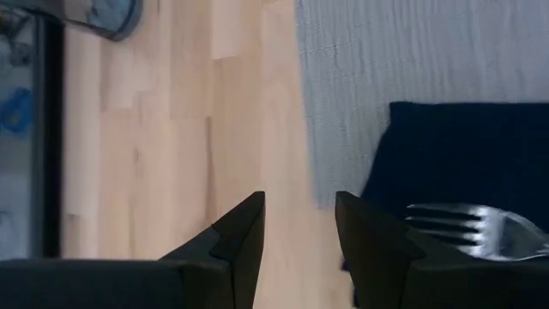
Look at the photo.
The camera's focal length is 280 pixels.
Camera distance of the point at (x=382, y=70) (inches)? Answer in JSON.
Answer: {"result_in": 7.0}
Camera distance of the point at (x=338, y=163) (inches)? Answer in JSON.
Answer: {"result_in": 7.4}
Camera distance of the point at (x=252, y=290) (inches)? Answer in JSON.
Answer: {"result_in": 3.2}
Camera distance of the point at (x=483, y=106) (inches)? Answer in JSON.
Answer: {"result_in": 5.8}
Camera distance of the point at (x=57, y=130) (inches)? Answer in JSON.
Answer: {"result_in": 11.3}
